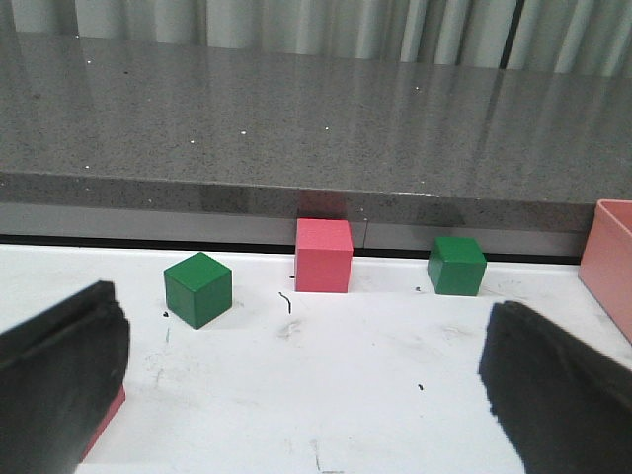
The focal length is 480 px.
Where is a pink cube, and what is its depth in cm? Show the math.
Position in the image: (323, 241)
Opposite edges: (322, 292), (326, 220)
Size in pixels = √((326 − 322)² + (292 − 220)²) = 72 px
Physical size ≈ 8.1 cm
Distance = focal length × physical size / size in pixels = 480 × 8.1 / 72 = 54.0 cm
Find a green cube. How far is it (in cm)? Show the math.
Position in the image: (198, 283)
Opposite edges: (169, 307), (227, 268)
Size in pixels = √((227 − 169)² + (307 − 268)²) = 70 px
Physical size ≈ 7.3 cm
Distance = focal length × physical size / size in pixels = 480 × 7.3 / 70 = 50.1 cm
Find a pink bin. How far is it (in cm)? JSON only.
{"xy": [606, 261], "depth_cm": 54.1}
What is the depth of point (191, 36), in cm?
111.0
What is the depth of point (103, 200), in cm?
55.3
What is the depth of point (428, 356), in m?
0.47
